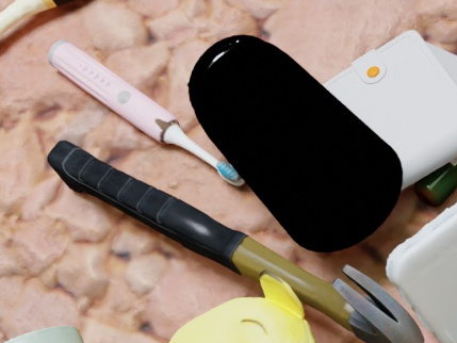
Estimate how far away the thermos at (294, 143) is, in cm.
69.6
